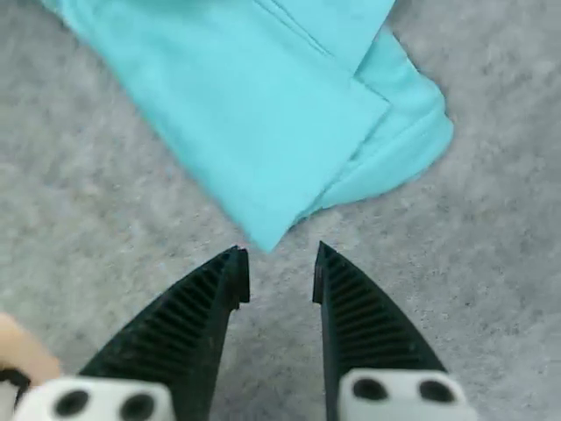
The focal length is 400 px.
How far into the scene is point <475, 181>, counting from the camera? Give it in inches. about 8.0 in
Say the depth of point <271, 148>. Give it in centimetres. about 19.1 cm
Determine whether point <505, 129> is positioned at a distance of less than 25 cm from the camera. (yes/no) yes
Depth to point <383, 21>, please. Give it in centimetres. about 17.2 cm
